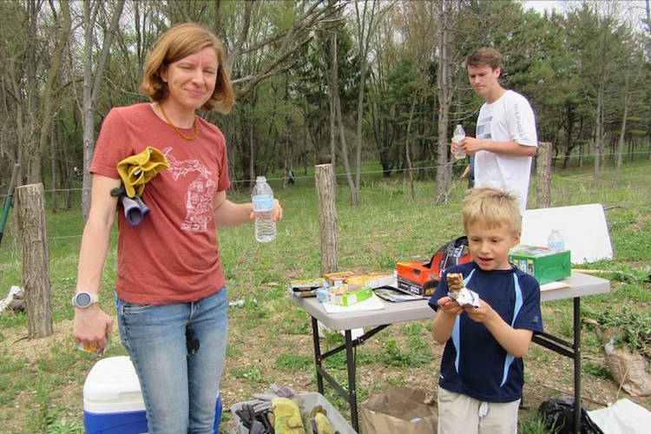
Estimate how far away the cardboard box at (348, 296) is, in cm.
265.2
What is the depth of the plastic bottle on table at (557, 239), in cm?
338.3
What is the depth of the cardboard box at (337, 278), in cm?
296.3
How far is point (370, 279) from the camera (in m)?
3.03
